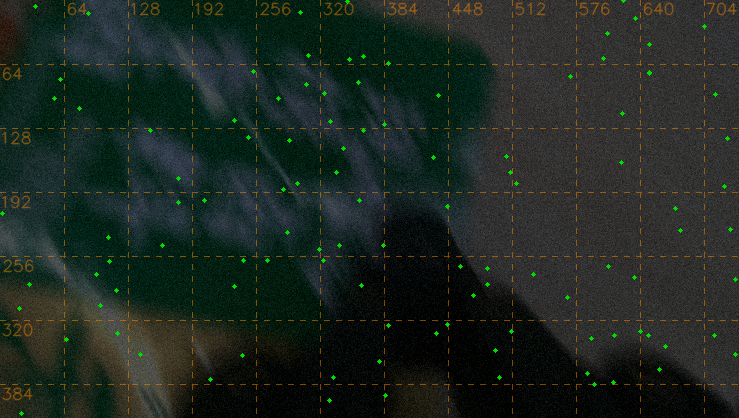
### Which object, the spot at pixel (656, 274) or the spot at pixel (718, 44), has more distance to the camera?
The spot at pixel (718, 44).

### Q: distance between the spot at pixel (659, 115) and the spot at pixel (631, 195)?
About 1.7 inches.

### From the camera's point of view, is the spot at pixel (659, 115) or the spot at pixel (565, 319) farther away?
The spot at pixel (659, 115).

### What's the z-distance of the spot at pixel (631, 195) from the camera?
About 6.1 inches.

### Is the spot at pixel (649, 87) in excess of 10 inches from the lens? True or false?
False.

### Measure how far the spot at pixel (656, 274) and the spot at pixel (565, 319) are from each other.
About 1.8 inches.

